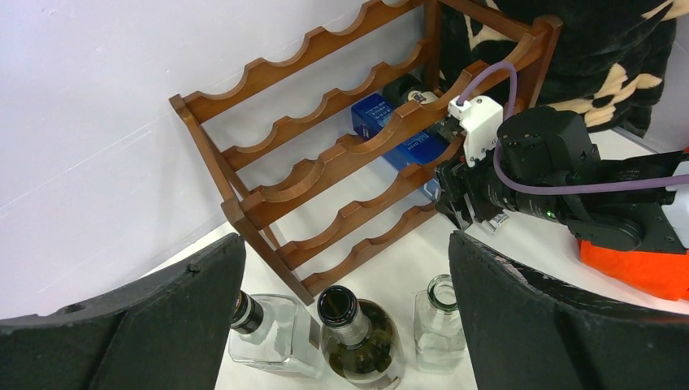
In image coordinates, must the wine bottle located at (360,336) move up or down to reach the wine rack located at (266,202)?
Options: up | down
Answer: up
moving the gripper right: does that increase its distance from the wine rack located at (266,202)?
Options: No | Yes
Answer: Yes
